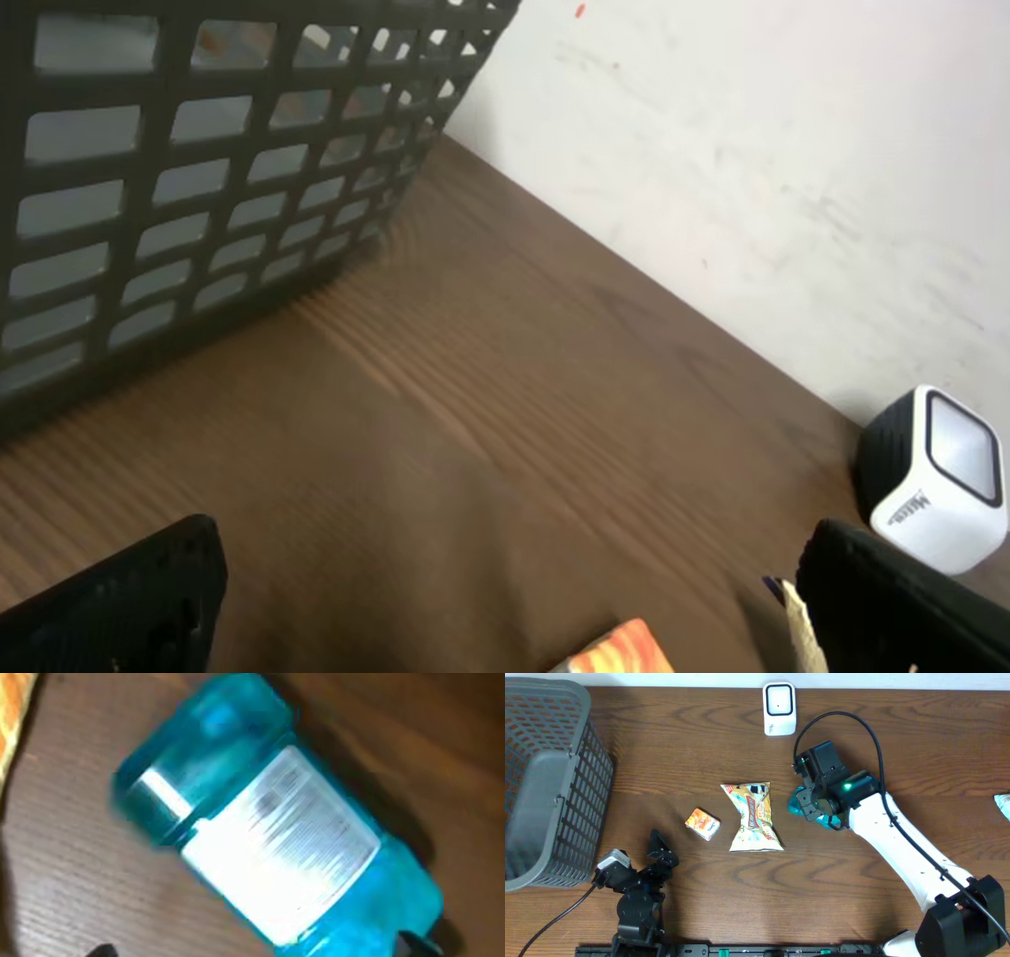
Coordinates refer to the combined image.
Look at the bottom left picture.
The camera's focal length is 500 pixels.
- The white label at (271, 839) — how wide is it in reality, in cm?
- It's about 5.2 cm across.
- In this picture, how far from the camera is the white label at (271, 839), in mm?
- Around 165 mm.
